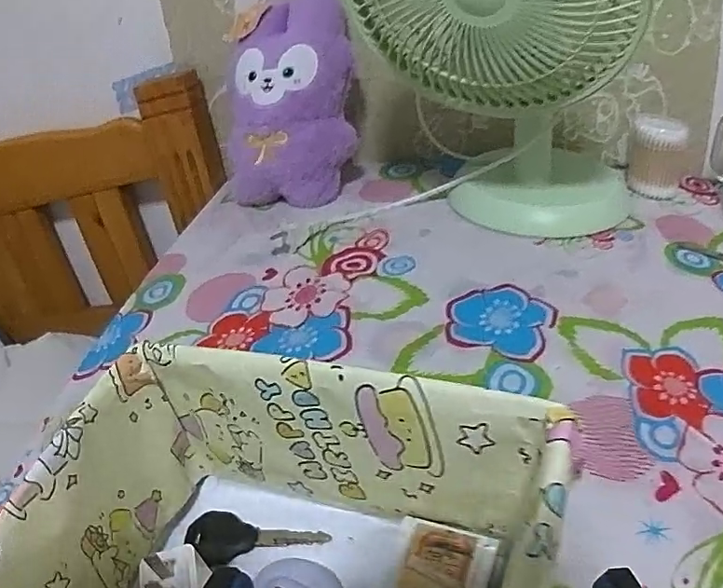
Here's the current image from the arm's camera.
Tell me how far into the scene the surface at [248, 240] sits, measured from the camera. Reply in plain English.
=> Estimated at 53.4 cm.
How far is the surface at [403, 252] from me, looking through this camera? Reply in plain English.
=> Somewhere near 47.4 cm.
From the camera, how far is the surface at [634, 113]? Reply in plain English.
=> That's 55.2 cm.
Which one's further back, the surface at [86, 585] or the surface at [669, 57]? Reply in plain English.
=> It's the surface at [669, 57].
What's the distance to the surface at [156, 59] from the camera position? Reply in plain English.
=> It's 62.2 cm away.
